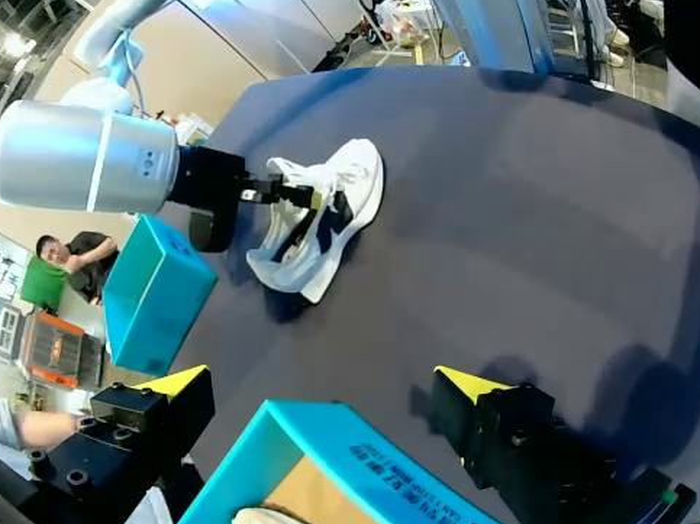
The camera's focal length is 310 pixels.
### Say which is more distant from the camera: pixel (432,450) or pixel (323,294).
pixel (323,294)

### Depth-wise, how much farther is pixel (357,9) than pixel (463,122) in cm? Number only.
178.6

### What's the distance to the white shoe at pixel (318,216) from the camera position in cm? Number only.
41.8

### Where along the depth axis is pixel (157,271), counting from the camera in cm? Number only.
52.0

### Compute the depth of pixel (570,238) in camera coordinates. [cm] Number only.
30.9

